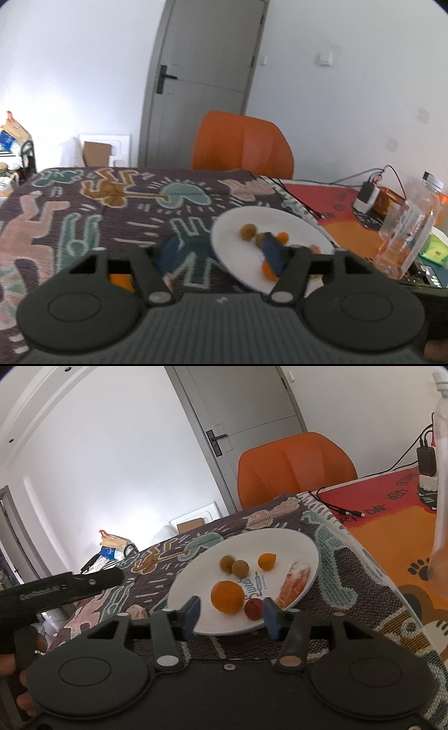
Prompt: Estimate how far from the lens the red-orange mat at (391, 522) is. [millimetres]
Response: Around 281 mm.

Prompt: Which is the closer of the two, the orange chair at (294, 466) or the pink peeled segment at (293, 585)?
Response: The pink peeled segment.

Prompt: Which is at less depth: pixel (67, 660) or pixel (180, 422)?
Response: Pixel (67, 660).

